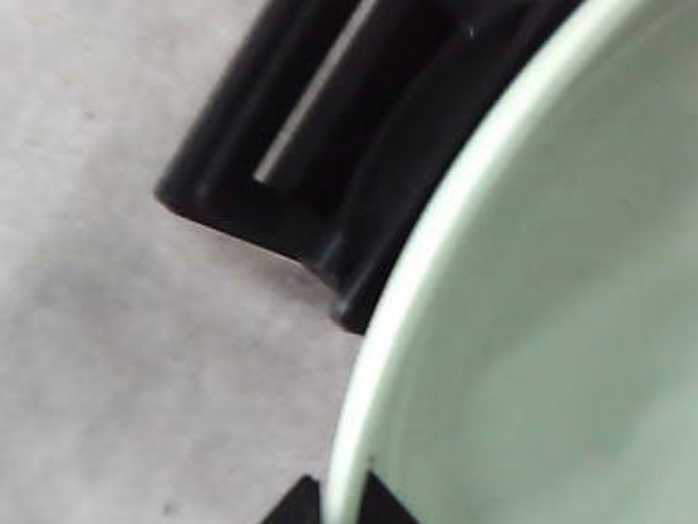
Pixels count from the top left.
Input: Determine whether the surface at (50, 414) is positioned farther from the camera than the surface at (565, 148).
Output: Yes.
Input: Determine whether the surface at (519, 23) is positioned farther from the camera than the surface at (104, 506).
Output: No.
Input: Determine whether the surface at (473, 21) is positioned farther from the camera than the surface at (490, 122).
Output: Yes.
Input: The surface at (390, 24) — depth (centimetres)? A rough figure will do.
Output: 24
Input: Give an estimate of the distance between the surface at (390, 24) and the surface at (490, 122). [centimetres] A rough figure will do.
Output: 16
